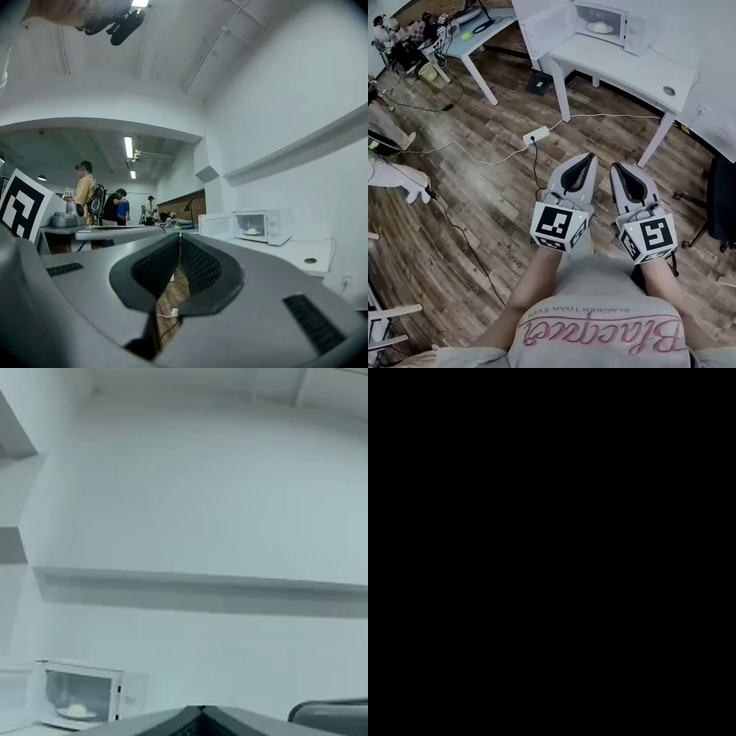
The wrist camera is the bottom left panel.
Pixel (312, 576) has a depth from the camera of 1153 millimeters.
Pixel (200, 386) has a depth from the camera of 1907 millimeters.
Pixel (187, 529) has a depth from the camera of 1296 millimeters.
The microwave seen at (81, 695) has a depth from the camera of 999 millimeters.
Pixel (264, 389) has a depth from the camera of 1841 millimeters.
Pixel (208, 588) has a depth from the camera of 1308 millimeters.
